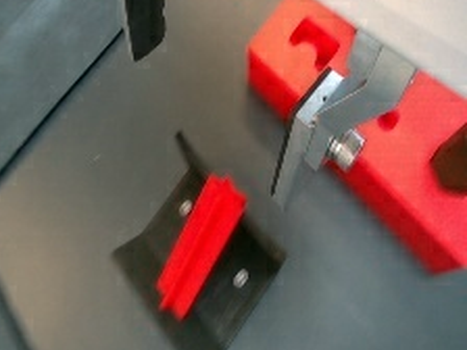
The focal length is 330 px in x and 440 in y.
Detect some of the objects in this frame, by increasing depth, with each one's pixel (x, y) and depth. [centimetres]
brown hexagonal peg: [449, 163], 24.5 cm
red plastic block: [217, 211], 25.6 cm

